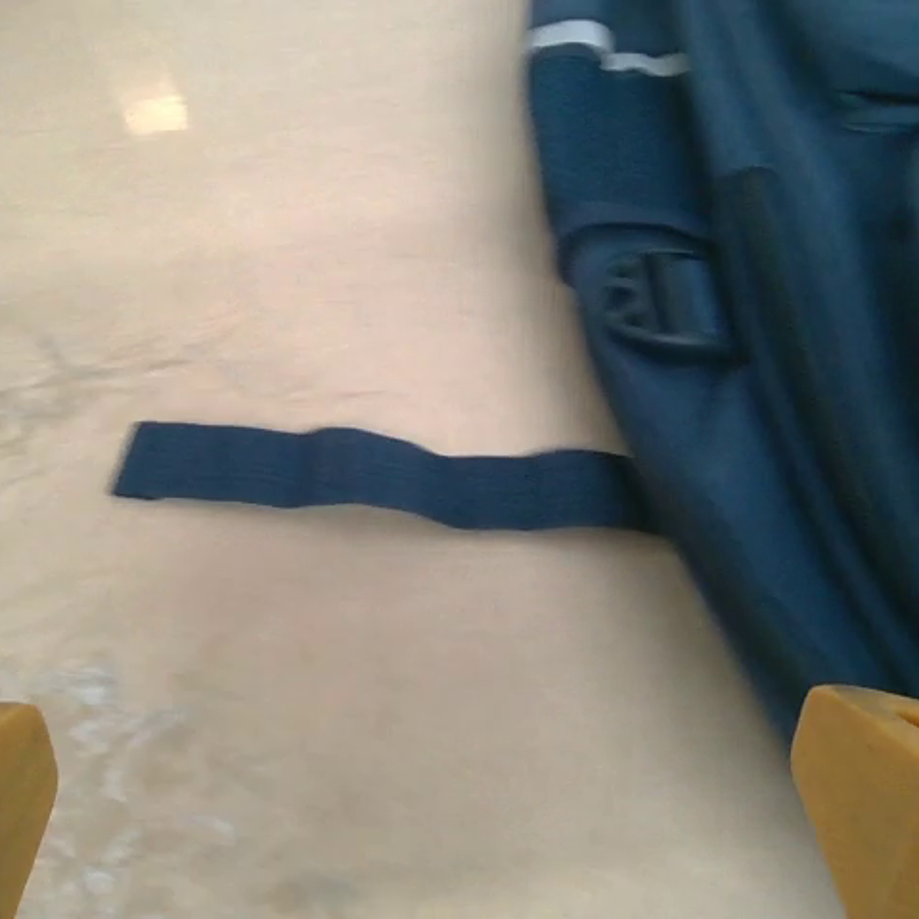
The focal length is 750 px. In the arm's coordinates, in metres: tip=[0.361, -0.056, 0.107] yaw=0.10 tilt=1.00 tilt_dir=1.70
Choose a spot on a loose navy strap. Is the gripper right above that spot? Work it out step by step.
Loose navy strap: pixel (362, 477)
Going straight down, the gripper lands at: (449, 815)
Offset right in the picture ≈ -0.022 m
Offset up in the picture ≈ 0.086 m
Picture right, in the arm's axes = (cos(yaw), sin(yaw)) = (cos(0.10), sin(0.10)) = (0.995, 0.100)
Picture up, in the arm's axes = (-sin(yaw), cos(yaw)) = (-0.100, 0.995)
Move = offset right * picture right + offset up * picture up = -0.022 * (0.995, 0.100) + 0.086 * (-0.100, 0.995) = (-0.030, 0.083) m
Target = tip + move = (0.361, -0.056) + (-0.030, 0.083) = (0.331, 0.027) m
Distance to move = sqrt((-0.030)^2 + 0.083^2) = 0.088 m
Lined up (within 0.02 m)? 0.088 >= 0.02, so no
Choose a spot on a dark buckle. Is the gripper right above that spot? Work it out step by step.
Dark buckle: pixel (661, 305)
Going straight down, the gripper lands at: (449, 815)
Offset right in the picture ≈ 0.060 m
Offset up in the picture ≈ 0.120 m
Picture right, in the arm's axes = (cos(yaw), sin(yaw)) = (cos(0.10), sin(0.10)) = (0.995, 0.100)
Picture up, in the arm's axes = (-sin(yaw), cos(yaw)) = (-0.100, 0.995)
Move = offset right * picture right + offset up * picture up = 0.060 * (0.995, 0.100) + 0.120 * (-0.100, 0.995) = (0.048, 0.125) m
Target = tip + move = (0.361, -0.056) + (0.048, 0.125) = (0.409, 0.069) m
Distance to move = sqrt(0.048^2 + 0.125^2) = 0.134 m
Lined up (within 0.02 m)? 0.134 >= 0.02, so no
